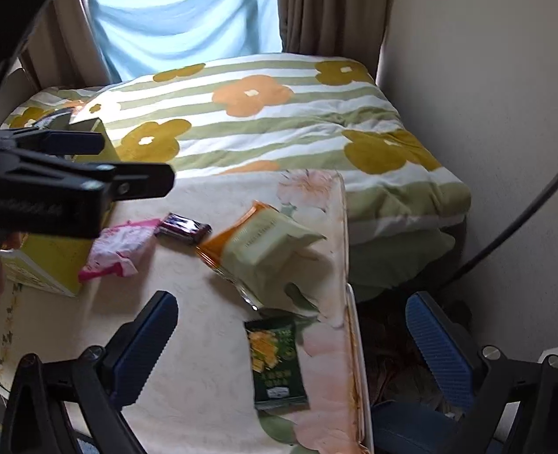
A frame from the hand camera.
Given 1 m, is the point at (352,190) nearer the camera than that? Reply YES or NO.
YES.
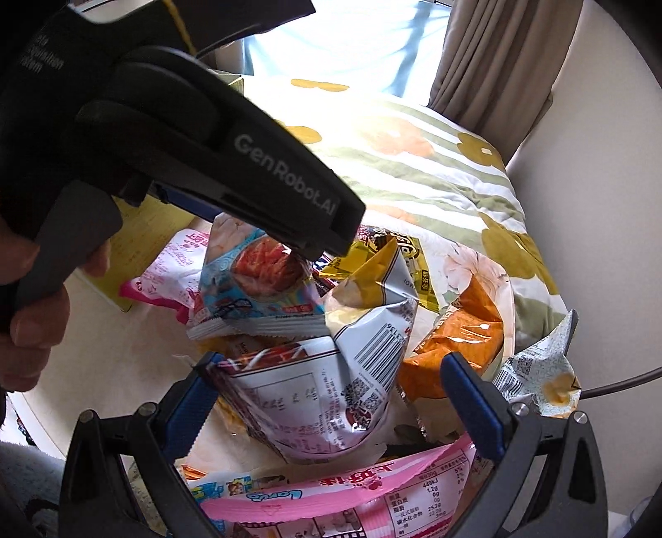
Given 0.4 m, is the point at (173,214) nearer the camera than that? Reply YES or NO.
YES.
